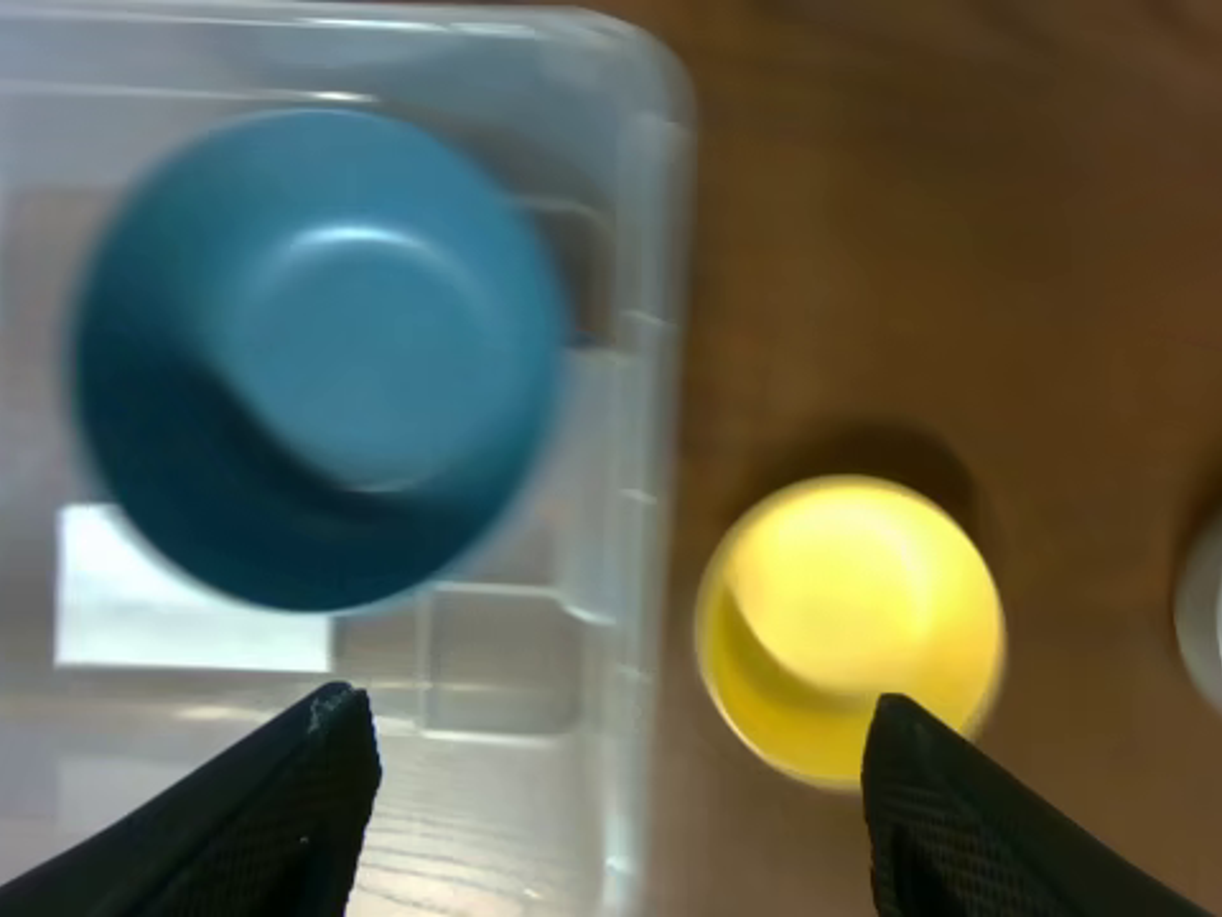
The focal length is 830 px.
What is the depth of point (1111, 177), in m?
0.363
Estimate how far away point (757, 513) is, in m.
0.360
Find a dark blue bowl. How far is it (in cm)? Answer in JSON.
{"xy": [319, 317], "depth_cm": 34.0}
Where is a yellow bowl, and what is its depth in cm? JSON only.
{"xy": [851, 602], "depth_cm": 36.7}
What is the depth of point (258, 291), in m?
0.336
